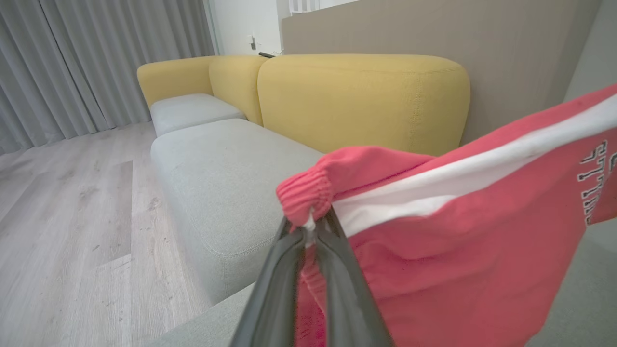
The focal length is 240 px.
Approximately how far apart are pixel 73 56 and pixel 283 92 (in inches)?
107.52

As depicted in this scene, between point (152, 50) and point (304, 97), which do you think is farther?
point (152, 50)

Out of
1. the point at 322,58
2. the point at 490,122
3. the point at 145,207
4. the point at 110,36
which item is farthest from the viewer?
the point at 110,36

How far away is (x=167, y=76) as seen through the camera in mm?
2212

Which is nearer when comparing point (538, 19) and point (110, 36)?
point (538, 19)

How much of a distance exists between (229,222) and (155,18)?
319.7 cm

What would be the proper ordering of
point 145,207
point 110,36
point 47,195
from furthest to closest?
point 110,36, point 47,195, point 145,207

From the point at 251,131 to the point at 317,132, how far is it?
0.349 m

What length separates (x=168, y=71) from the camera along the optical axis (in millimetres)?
2198

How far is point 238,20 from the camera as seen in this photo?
6.789 feet

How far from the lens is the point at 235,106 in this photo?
1.860 meters

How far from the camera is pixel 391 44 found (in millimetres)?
956

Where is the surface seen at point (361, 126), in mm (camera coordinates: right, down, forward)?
(181, -195, 803)

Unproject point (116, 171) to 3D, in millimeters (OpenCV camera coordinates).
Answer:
(-1435, -96, 1718)

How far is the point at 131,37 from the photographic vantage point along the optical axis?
252.4 centimetres

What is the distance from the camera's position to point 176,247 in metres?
1.012

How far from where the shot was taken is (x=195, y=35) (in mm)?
2862

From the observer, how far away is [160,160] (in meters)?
1.038

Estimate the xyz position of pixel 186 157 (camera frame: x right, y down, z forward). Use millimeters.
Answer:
(-493, -109, 944)

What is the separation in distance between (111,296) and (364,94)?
3.731 feet

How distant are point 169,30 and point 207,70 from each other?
1014 mm

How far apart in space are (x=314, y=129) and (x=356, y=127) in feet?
0.904

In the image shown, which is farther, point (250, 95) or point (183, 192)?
point (250, 95)
